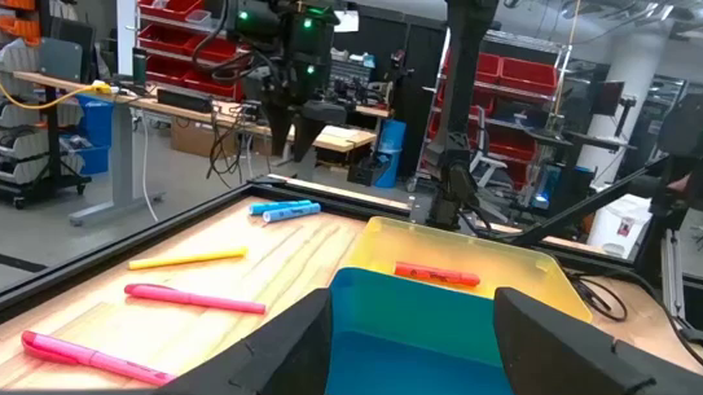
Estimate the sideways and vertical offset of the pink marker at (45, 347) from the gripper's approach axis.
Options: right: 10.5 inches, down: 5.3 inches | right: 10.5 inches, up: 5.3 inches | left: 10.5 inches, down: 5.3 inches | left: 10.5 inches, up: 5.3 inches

left: 10.5 inches, down: 5.3 inches

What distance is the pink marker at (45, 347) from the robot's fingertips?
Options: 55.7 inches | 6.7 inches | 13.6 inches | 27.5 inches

13.6 inches

